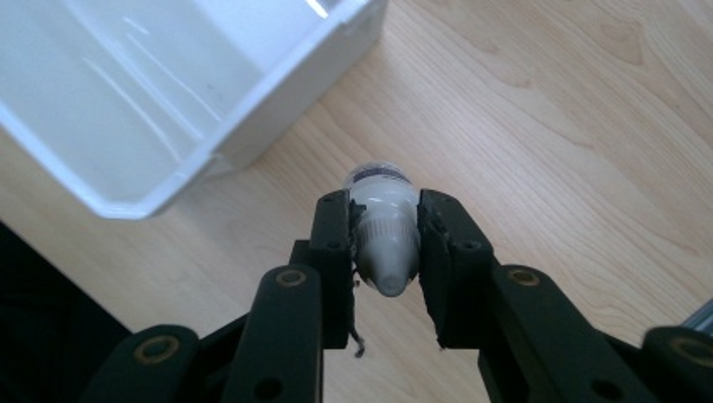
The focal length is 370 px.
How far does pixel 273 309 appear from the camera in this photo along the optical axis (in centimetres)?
6.3

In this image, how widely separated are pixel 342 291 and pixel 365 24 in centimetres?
16.3

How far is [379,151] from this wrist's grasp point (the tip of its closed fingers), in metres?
0.16

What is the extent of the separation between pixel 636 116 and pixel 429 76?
0.15m

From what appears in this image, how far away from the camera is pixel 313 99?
25.0cm

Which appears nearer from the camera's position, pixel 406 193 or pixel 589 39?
pixel 406 193

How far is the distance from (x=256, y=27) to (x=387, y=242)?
0.22m

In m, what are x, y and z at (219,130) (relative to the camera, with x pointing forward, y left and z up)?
(0.140, 0.052, 0.027)

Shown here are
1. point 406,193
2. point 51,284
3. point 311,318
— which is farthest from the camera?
point 51,284

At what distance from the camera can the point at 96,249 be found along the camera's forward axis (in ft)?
0.93

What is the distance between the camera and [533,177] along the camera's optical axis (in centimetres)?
26.3

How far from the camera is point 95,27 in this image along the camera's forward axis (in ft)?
0.84

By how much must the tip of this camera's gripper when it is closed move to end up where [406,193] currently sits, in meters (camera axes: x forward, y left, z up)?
(0.001, -0.007, 0.009)

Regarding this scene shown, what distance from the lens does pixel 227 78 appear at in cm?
25.8

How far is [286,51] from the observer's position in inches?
10.02

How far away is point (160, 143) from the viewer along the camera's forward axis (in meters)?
0.25

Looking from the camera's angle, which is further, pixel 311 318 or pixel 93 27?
pixel 93 27

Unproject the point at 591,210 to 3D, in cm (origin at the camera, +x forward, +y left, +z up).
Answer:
(26.5, -17.2, -0.7)

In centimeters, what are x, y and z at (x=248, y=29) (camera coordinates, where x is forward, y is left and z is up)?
(25.3, 7.5, 12.0)

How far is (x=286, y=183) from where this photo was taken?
27.1cm

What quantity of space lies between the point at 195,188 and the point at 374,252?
0.22 meters

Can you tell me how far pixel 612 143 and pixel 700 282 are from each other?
126 mm

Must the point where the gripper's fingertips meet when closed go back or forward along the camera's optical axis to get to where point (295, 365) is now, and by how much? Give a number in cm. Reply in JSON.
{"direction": "back", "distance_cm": 6.1}

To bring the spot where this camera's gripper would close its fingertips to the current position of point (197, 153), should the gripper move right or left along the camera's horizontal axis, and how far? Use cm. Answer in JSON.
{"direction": "left", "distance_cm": 7.1}

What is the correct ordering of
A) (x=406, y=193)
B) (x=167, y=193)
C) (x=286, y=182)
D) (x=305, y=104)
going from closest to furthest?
(x=406, y=193)
(x=167, y=193)
(x=305, y=104)
(x=286, y=182)

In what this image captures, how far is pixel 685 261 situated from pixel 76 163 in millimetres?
385

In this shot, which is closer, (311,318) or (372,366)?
(311,318)
